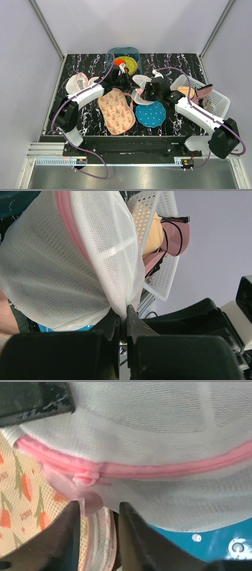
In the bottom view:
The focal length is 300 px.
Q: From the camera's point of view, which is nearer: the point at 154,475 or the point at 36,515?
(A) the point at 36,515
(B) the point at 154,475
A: B
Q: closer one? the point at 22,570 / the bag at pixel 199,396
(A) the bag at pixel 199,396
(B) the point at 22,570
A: B
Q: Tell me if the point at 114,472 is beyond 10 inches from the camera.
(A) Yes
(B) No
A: B
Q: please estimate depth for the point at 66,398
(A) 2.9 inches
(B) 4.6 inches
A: B
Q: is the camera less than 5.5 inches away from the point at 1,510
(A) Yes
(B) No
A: B
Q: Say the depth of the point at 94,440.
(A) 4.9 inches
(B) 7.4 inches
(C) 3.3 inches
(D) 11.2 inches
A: A
